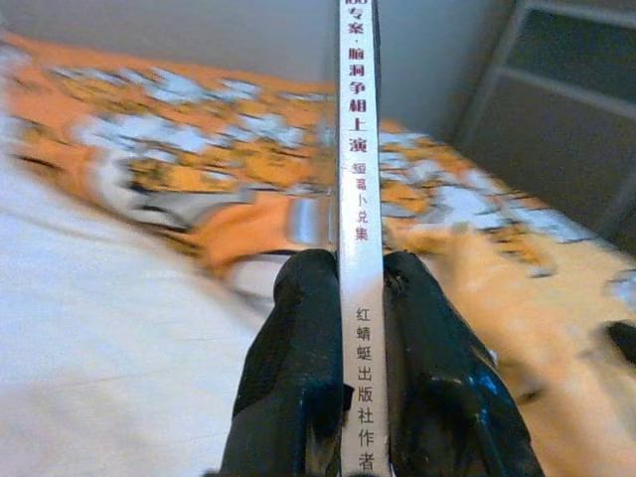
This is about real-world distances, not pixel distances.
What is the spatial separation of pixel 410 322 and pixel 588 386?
22.8cm

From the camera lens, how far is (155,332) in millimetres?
321

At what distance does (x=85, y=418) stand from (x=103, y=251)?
17.6 cm

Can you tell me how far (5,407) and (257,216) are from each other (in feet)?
0.76

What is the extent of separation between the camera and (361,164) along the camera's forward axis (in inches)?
3.71

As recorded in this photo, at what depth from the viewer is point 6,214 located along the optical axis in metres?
0.40

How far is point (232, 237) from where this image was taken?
0.38 metres

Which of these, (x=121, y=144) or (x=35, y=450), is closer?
(x=35, y=450)

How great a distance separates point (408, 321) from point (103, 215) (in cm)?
44.2

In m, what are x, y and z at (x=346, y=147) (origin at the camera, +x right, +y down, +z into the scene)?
(0.006, -0.022, 0.096)

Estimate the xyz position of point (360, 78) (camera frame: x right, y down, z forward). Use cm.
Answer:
(1.0, -4.1, 10.0)

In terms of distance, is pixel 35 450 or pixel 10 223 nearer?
pixel 35 450

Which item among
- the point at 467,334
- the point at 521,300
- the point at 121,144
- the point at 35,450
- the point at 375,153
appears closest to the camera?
the point at 467,334

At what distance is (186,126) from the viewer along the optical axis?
0.67 metres

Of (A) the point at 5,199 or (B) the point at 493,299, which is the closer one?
(B) the point at 493,299

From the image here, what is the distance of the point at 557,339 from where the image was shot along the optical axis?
0.25m

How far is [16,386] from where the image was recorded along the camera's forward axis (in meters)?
0.26

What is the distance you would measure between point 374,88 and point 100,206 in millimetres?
420

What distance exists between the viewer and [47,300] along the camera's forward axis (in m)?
0.32

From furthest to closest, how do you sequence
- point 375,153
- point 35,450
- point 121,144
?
point 121,144 > point 35,450 > point 375,153

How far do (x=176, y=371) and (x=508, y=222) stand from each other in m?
0.57

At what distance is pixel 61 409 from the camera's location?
0.26m

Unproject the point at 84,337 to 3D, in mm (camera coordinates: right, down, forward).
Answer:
(-179, 73, 303)
